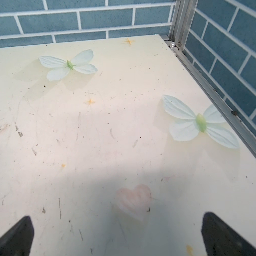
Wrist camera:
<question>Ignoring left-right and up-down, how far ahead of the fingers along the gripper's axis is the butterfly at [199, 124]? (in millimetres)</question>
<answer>150 mm in the pointing direction.</answer>
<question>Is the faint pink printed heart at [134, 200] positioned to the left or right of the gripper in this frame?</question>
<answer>For the faint pink printed heart at [134, 200], it's right.</answer>
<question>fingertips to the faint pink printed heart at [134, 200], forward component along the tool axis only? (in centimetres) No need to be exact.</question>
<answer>That'd be 6 cm.</answer>
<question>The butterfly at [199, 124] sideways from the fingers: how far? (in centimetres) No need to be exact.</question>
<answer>Roughly 12 cm right for the butterfly at [199, 124].</answer>
